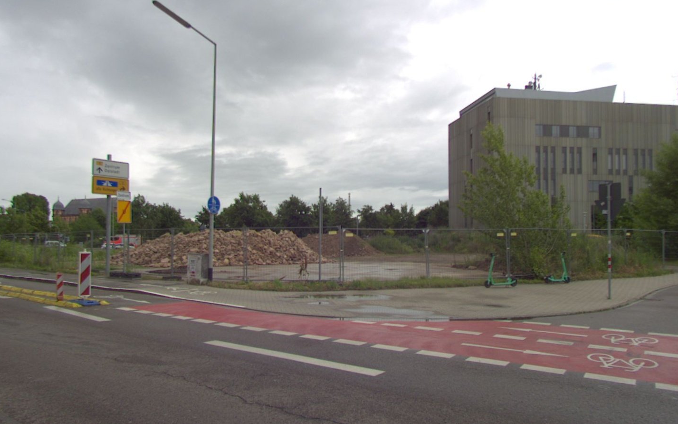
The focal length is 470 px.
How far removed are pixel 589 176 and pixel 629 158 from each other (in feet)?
25.9

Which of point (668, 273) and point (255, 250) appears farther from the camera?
point (255, 250)

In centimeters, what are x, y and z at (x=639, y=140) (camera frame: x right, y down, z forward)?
(4889, -1115, 8011)

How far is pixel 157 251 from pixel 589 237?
24709 mm

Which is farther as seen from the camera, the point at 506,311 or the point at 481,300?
the point at 481,300

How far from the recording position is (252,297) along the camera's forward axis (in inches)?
519

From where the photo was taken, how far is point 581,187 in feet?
255

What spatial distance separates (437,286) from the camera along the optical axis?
53.6 ft

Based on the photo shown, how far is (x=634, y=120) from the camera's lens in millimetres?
80149

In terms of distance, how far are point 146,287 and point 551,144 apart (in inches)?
2948

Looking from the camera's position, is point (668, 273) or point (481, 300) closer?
point (481, 300)

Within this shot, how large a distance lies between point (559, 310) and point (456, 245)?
153 ft

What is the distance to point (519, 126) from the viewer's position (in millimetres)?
76471

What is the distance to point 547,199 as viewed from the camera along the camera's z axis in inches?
827

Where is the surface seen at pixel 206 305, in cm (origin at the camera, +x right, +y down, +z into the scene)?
(-336, 229, 1174)

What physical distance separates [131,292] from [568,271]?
17.3 meters

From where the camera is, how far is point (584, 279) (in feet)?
61.9

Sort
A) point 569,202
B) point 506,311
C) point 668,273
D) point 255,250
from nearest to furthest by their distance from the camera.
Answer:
point 506,311 → point 569,202 → point 668,273 → point 255,250

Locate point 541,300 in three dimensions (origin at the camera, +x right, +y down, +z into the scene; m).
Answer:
(5.48, 2.34, 13.07)

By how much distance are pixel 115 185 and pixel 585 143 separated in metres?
76.8

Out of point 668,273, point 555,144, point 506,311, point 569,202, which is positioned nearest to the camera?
point 506,311

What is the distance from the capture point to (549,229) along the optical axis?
21.7 m

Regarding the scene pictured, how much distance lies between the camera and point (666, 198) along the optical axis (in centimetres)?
3088
